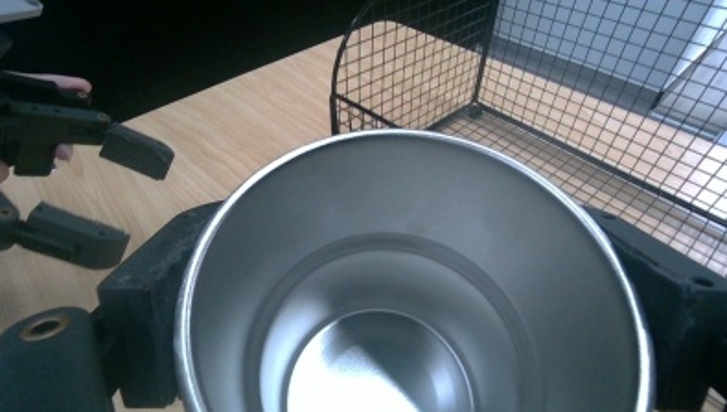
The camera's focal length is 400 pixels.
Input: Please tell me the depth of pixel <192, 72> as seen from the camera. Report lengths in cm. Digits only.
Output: 115.6
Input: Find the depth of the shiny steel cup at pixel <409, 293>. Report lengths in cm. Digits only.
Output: 9.6
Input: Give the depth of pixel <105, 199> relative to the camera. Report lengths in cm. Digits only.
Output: 36.8
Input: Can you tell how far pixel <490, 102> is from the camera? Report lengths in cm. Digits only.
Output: 46.7
